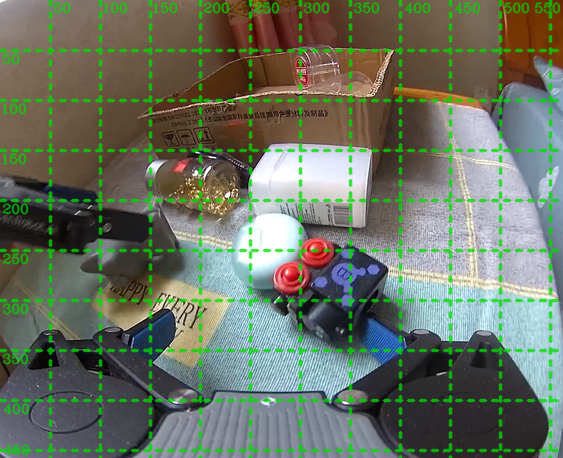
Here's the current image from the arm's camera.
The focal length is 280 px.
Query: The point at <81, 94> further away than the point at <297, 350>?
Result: Yes
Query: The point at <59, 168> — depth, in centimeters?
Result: Close to 33.4 centimeters.
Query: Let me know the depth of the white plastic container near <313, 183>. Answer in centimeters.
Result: Looks like 19.3 centimeters.
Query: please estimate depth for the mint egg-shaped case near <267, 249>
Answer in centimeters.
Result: Roughly 17.8 centimeters from the viewpoint.
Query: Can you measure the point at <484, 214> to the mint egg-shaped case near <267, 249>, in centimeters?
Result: Around 17.8 centimeters, point to point.
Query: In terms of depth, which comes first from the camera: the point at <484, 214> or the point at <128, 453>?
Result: The point at <128, 453> is closer.
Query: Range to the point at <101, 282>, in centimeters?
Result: Around 21.6 centimeters.
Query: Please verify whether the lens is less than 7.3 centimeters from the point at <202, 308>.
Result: No
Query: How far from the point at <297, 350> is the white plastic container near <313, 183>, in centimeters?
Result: Roughly 10.8 centimeters.
